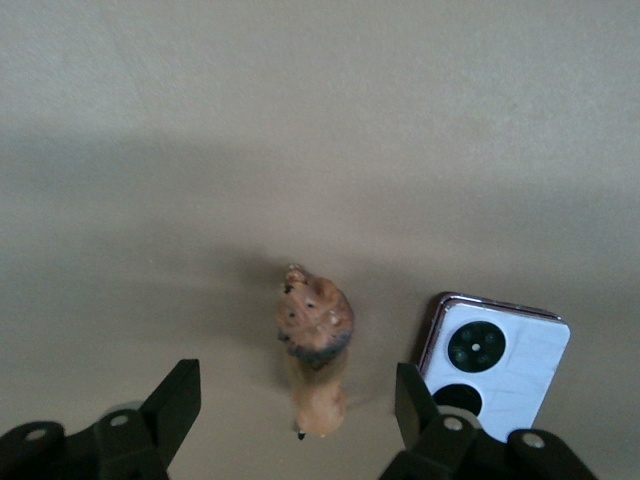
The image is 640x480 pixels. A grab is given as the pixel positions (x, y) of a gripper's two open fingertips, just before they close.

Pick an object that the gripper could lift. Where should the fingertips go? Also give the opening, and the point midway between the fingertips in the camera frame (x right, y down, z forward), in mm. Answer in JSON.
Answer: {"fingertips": [[256, 299], [376, 304]], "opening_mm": 53, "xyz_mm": [-3, 26, 171]}

